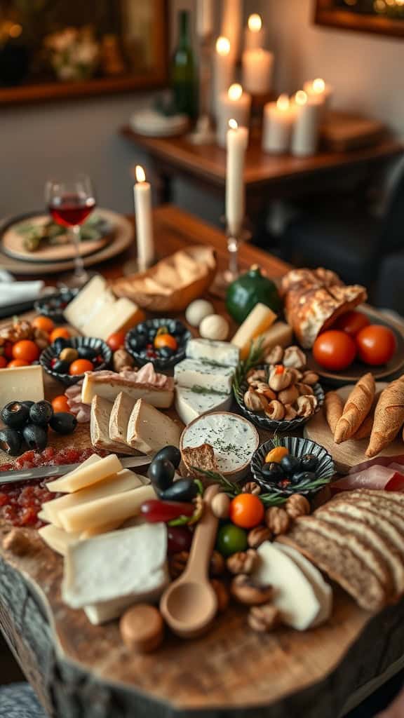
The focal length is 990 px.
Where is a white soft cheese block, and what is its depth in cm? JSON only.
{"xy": [116, 569], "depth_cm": 103.1}
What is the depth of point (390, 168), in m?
2.553
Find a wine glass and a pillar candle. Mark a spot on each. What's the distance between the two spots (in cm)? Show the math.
Wine glass: pixel (71, 216), depth ≈ 157.3 cm
Pillar candle: pixel (234, 179), depth ≈ 153.0 cm
Difference across the image ≈ 26.3 cm
Depth difference = 157.3 − 153.0 = 4.3 cm
Distance = √(difference across the image² + depth difference²) = √(26.3² + 4.3²) = 26.6 cm
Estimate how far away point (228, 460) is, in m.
1.179
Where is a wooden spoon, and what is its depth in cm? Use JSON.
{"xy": [194, 581], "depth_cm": 102.9}
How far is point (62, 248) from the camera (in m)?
1.696
